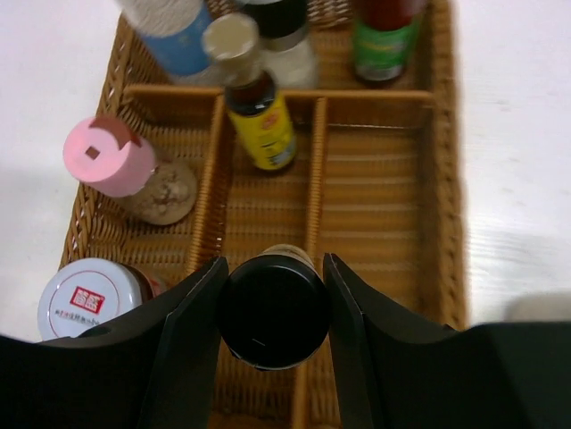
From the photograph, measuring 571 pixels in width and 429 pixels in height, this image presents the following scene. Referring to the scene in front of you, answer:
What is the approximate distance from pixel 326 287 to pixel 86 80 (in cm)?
39.0

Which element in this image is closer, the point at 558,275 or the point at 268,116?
the point at 268,116

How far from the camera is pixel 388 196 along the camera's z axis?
307mm

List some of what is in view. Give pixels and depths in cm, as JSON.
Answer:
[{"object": "pink-lidded bottle", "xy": [111, 156], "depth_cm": 22.3}, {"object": "wicker tray", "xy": [446, 188], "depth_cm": 25.1}, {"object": "black-capped bottle", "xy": [272, 311], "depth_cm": 11.2}, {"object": "yellow-label bottle", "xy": [260, 125], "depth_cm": 24.0}]

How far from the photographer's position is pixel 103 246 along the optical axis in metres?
0.297

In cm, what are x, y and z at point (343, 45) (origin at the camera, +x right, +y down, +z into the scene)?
(5.6, -17.2, 34.9)

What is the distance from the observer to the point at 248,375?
28.4 cm

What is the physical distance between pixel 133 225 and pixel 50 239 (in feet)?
0.300

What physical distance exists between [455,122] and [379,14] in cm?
9.5

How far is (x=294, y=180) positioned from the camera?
0.320m

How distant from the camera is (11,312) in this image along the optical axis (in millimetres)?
325

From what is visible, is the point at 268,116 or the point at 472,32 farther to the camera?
the point at 472,32

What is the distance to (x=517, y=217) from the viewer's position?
0.299m

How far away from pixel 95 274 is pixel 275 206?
15.3 cm

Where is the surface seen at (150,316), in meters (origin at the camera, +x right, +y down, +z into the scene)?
(-0.032, 0.023, 0.083)

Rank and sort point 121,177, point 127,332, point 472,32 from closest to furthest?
point 127,332 < point 121,177 < point 472,32

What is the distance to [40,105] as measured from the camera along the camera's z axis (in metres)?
0.380

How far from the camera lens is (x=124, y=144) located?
0.223 meters
